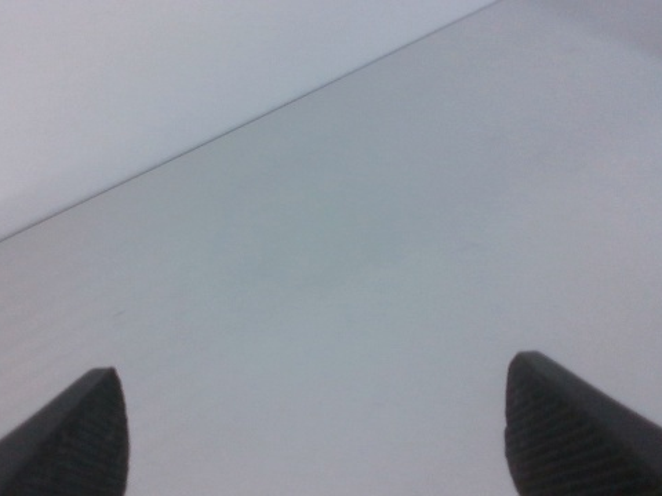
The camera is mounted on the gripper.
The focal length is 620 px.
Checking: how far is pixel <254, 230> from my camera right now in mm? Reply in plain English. I'd say 520 mm.
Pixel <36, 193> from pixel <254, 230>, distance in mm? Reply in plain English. About 179 mm.
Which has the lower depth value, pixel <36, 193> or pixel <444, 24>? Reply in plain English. Pixel <36, 193> is nearer the lens.
